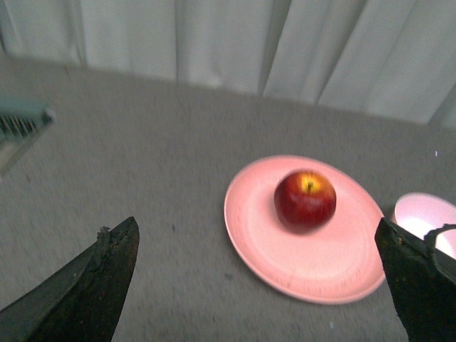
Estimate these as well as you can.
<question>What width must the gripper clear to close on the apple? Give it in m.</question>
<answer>0.076 meters</answer>
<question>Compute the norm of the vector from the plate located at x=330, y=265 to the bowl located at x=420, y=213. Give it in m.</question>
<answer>0.181 meters</answer>
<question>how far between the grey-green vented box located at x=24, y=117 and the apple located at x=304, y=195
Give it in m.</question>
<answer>0.507 meters</answer>
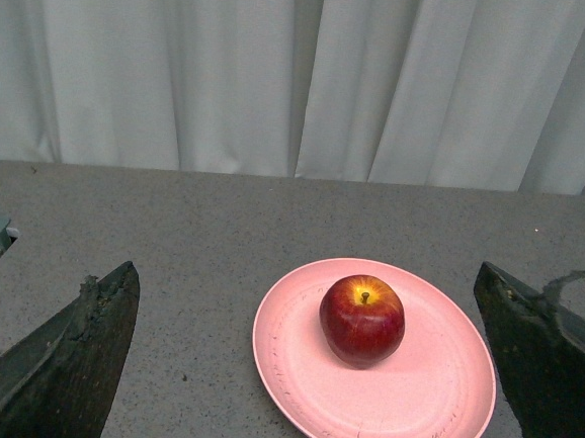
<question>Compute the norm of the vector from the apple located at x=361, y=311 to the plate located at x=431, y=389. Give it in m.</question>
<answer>0.105 meters</answer>
